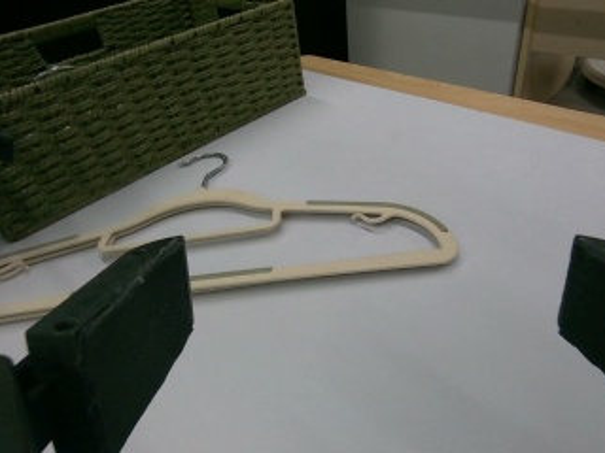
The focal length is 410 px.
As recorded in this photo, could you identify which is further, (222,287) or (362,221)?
(362,221)

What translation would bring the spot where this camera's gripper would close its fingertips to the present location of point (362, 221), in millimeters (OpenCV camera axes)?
(31, -10, 227)

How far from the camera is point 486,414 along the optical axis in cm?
20.5

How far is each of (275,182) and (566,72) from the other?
1.819 meters

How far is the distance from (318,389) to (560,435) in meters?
0.125

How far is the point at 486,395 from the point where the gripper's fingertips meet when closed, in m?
0.154

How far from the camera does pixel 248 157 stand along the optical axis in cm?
45.1

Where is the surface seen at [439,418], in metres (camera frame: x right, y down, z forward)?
(0.072, 0.100, 0.208)

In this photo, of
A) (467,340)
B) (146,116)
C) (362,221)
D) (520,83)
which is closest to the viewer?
(467,340)

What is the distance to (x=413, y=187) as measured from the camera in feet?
1.188

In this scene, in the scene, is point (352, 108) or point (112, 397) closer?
point (112, 397)

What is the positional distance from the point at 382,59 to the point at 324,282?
160.3 centimetres

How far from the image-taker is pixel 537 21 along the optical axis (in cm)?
124.8

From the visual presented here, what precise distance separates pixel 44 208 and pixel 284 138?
0.803ft

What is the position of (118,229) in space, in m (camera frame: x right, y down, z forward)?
(-0.161, 0.002, 0.376)

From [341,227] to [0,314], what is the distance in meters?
0.259

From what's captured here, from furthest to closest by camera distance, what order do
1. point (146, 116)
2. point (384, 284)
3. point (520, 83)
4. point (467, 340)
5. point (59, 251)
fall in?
point (520, 83)
point (146, 116)
point (59, 251)
point (384, 284)
point (467, 340)

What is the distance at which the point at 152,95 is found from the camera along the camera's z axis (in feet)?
1.404

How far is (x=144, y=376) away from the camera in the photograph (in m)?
0.077

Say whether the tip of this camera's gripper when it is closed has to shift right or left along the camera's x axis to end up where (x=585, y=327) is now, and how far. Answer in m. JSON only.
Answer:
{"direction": "right", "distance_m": 0.042}

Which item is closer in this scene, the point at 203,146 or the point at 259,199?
the point at 259,199

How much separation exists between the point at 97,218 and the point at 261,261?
18.8cm

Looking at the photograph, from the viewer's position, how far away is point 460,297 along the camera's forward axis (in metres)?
0.264

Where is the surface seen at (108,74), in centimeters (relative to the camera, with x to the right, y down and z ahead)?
(-17.8, -14.1, 39.4)

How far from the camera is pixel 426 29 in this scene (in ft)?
4.883

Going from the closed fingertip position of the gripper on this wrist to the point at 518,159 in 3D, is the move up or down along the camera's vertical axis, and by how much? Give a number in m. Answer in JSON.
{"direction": "up", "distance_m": 0.069}

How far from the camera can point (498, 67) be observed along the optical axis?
4.537 ft
